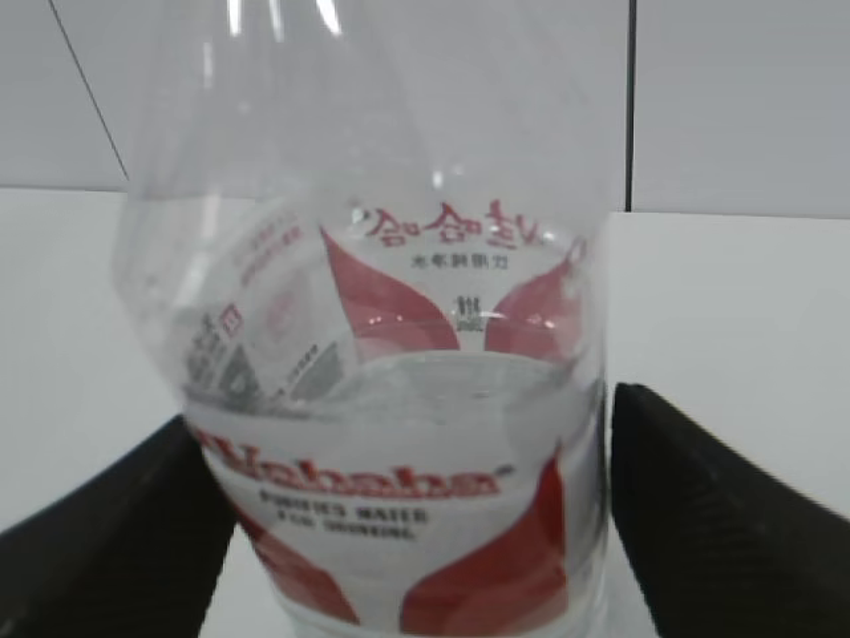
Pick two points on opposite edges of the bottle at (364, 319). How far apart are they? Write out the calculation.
True size ≈ 26.7 cm
Edges: (134, 319), (603, 319)
Size in pixels = 603 − 134 = 469 px
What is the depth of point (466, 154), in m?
0.408
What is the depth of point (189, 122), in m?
0.474
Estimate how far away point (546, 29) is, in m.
0.349
